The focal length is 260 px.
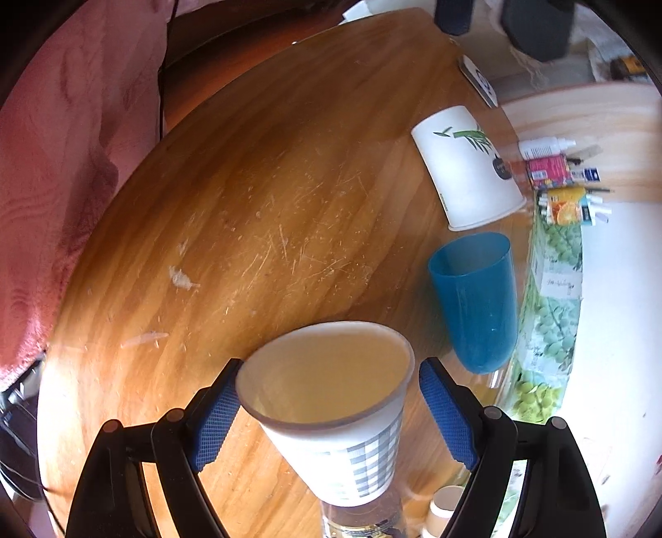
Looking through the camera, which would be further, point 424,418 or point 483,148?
point 424,418

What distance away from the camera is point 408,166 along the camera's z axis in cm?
17.2

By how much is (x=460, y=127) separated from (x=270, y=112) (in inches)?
4.87

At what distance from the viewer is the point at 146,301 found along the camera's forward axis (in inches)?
3.62

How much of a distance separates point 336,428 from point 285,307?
7.0cm

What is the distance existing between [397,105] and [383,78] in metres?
0.03

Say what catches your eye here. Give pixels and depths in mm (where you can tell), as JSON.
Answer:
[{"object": "checked paper cup", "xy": [331, 409]}, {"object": "panda cup", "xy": [467, 170], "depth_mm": 142}, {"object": "empty blue cup", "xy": [476, 298], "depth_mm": 147}, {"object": "wooden table", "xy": [248, 207], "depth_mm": 115}]

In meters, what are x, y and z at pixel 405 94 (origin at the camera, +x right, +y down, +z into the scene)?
(0.063, -0.177, 0.171)

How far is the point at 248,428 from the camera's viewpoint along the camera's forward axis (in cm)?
12.0

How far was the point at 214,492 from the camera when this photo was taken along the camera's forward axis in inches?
4.19

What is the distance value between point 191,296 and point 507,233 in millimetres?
356

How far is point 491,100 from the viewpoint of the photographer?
0.862ft

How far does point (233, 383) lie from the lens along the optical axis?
98mm

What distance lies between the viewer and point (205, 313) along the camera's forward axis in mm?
107

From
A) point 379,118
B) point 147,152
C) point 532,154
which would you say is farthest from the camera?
point 532,154

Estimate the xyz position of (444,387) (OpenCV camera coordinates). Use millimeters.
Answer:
(43, 37, 88)

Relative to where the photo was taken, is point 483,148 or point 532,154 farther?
point 532,154

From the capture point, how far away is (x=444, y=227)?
197 mm
